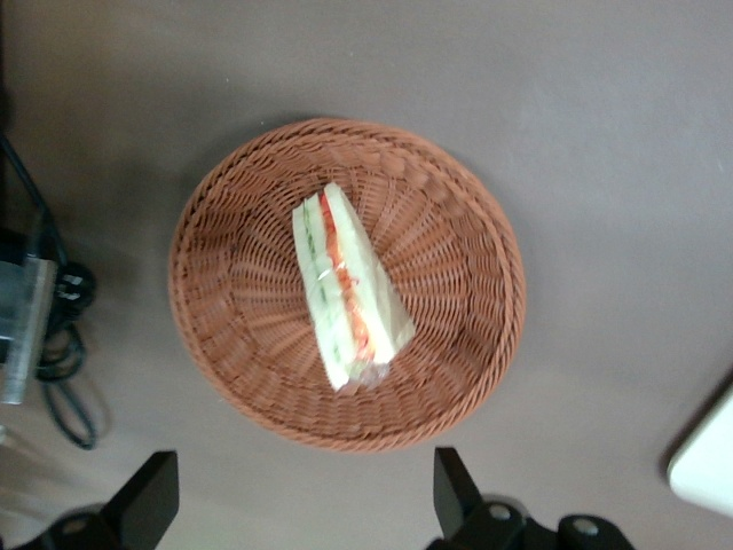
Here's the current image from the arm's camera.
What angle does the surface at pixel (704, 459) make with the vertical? 86 deg
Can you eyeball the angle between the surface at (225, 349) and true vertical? 31 deg
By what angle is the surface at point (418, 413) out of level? 55 deg
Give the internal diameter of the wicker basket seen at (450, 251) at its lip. 27 centimeters
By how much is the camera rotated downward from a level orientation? 69 deg
